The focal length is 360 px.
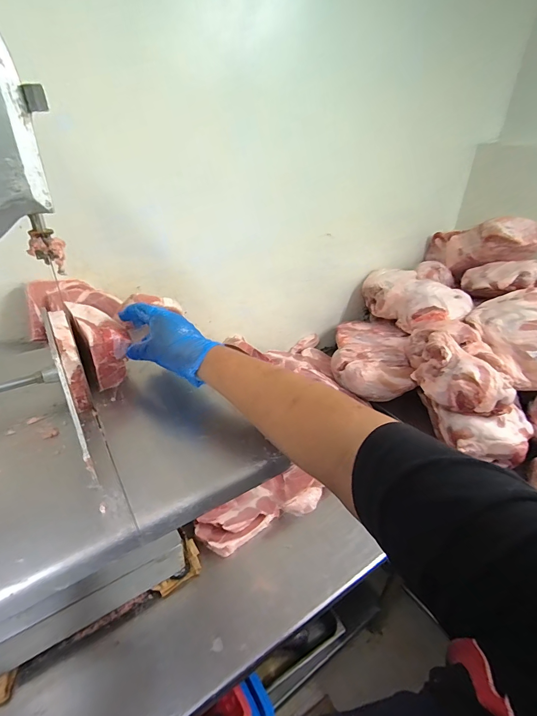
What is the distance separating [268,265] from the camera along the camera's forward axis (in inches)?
40.58

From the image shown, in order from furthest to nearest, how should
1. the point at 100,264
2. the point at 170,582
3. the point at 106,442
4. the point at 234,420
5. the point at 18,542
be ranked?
the point at 100,264
the point at 170,582
the point at 234,420
the point at 106,442
the point at 18,542

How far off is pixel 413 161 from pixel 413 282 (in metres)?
0.475

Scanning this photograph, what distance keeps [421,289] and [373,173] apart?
447mm

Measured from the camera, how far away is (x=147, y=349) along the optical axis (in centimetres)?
48.6

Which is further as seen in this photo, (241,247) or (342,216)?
(342,216)

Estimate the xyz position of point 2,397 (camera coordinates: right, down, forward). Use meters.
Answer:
(-0.373, 0.055, 0.500)

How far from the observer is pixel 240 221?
923 mm

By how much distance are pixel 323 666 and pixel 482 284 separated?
4.268ft

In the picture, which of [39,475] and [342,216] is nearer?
[39,475]

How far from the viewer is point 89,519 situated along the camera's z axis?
35.9 cm

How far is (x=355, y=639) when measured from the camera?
3.600 feet

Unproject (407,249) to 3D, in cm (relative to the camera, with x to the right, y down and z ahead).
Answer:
(51.4, -40.1, 131.4)

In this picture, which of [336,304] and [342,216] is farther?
[336,304]

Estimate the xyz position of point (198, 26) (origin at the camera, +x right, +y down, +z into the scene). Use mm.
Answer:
(-142, -676, 725)

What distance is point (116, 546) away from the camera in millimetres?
346

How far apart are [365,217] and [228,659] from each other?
4.094 ft

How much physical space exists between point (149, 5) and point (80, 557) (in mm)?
939

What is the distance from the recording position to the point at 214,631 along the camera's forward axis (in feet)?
1.931

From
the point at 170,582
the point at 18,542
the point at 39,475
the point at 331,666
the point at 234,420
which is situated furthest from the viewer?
the point at 331,666

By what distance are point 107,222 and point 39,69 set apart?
268 millimetres

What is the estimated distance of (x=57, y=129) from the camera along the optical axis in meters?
0.668

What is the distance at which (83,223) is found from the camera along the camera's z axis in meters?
0.721
